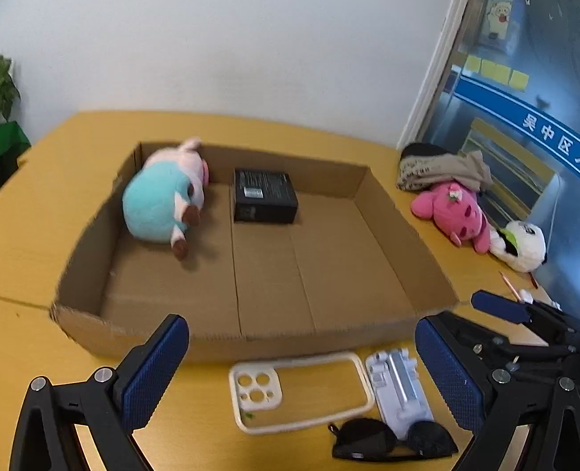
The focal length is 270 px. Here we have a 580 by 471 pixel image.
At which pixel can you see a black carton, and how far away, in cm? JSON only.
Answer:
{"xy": [265, 196], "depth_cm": 41.2}

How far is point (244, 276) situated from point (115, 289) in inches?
6.52

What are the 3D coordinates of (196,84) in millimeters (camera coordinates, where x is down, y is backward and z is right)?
(-496, -762, -312)

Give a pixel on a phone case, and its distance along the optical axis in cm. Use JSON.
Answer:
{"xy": [302, 393], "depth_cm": 24.2}

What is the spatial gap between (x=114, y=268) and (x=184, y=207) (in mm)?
124

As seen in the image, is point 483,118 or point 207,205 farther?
point 483,118

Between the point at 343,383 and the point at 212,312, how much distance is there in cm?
16.3

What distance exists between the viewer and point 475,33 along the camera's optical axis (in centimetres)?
68.7

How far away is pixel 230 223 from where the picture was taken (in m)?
0.409

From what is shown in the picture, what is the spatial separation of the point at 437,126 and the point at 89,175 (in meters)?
1.221

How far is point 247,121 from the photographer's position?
0.853 meters

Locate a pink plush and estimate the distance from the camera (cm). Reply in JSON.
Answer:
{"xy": [453, 209], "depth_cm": 52.8}

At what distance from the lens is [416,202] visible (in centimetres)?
61.1

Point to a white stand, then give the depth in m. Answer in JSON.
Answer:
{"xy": [400, 388], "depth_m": 0.243}

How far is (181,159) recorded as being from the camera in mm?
348

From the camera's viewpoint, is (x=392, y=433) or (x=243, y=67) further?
(x=243, y=67)

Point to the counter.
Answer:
(5, 215)

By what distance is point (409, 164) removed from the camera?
0.731 m

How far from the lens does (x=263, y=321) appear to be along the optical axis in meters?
0.296

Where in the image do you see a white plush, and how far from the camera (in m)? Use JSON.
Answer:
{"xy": [522, 246], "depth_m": 0.507}

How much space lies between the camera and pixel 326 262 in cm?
39.6

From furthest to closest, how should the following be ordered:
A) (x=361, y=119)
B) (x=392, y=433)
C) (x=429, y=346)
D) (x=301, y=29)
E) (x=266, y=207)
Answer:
(x=361, y=119) > (x=301, y=29) > (x=266, y=207) > (x=392, y=433) > (x=429, y=346)

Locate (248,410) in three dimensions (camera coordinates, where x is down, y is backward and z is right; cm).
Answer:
(16.3, -21.5, -4.1)
